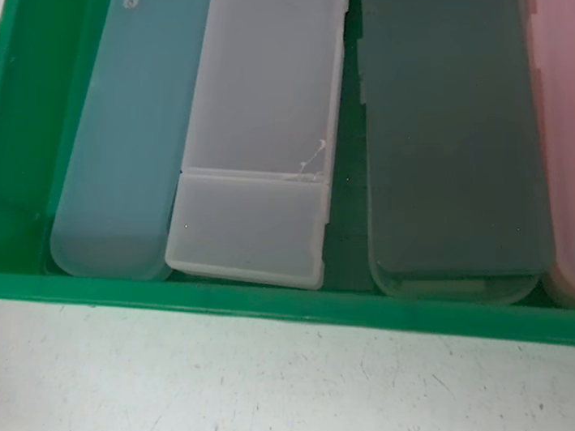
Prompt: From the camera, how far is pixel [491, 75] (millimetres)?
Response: 252 millimetres

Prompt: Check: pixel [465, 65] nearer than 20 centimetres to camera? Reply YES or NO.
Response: NO

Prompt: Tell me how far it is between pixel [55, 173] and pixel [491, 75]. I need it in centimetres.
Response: 25.4 centimetres

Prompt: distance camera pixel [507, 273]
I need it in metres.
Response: 0.230 metres

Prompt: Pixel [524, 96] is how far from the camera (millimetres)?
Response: 247 millimetres

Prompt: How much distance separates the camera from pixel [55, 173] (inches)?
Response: 13.1 inches

